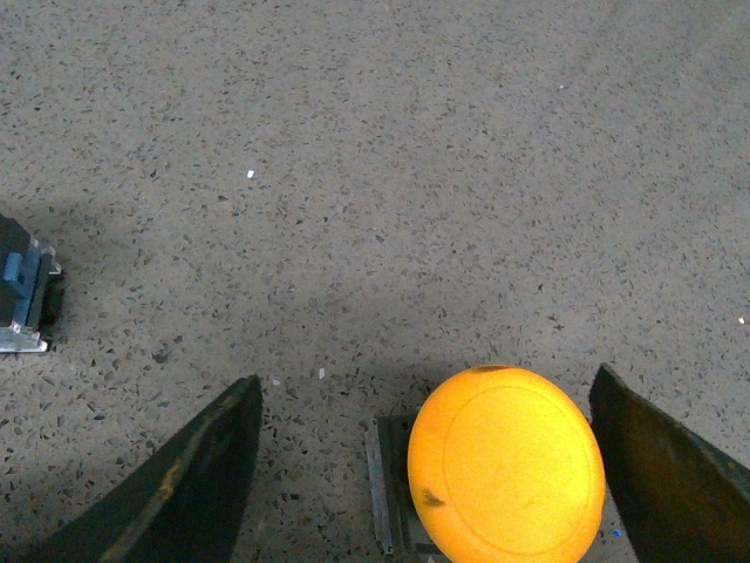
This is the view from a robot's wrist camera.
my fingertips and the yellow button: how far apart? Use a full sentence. The Euclidean distance from the gripper fingertips to the yellow button is 27 mm.
